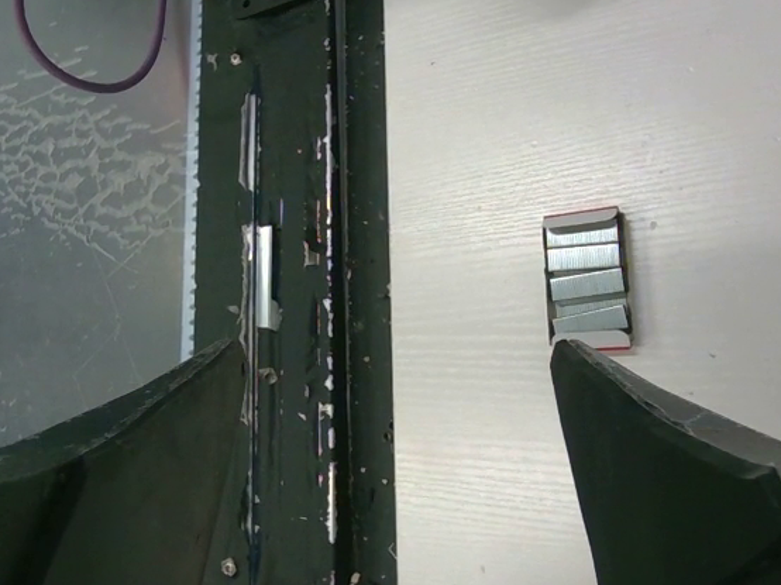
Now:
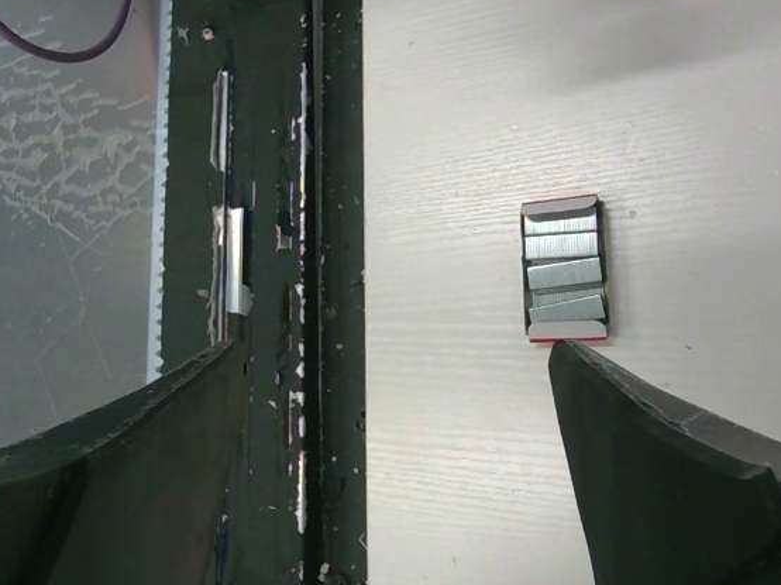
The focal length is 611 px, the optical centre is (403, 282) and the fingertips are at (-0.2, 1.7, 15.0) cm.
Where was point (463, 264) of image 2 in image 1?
[486, 276]
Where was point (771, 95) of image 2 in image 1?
out of view
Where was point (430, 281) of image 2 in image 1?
[455, 294]
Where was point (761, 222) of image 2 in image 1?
out of view
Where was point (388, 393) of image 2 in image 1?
[415, 405]
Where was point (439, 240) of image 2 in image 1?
[463, 253]
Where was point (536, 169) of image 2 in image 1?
[556, 183]
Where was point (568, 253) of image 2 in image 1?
[591, 264]
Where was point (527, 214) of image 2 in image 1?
[549, 227]
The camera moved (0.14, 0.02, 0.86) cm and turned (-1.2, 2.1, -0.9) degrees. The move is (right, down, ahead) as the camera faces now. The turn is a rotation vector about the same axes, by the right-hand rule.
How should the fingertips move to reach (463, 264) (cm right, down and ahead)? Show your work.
In image 1: (486, 276)
Lens distortion: small
Corrected for the turn = (486, 276) rotated by (1.2, -2.1, 0.9) degrees = (464, 264)
Parallax in x = 464 − 463 = 1 px, too small to triangulate
Depth by eye ≈ 33.7 cm
Right of the camera = (x − centre x) × depth ÷ focal length = (463 − 403) × 33.7 ÷ 611 = 3.3 cm
Down from the camera = (y − centre y) × depth ÷ focal length = (264 − 282) × 33.7 ÷ 611 = -1.0 cm
Offset = (right, down, depth) − fingertips = (3.3, -1.0, 33.7) − (-0.2, 1.7, 15.0) = (3.5, -2.7, 18.7) cm
Would the fingertips close on that exact spot? no
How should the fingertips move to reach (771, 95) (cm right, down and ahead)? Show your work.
In image 1: out of view, so can't triangulate
Depth by eye ≈ 28.3 cm
Right of the camera ≈ 17.3 cm
Down from the camera ≈ -8.8 cm
Offset = (right, down, depth) − fingertips = (17.3, -8.8, 28.3) − (-0.2, 1.7, 15.0) = (17.5, -10.5, 13.3) cm
Would the fingertips close on that exact spot? no
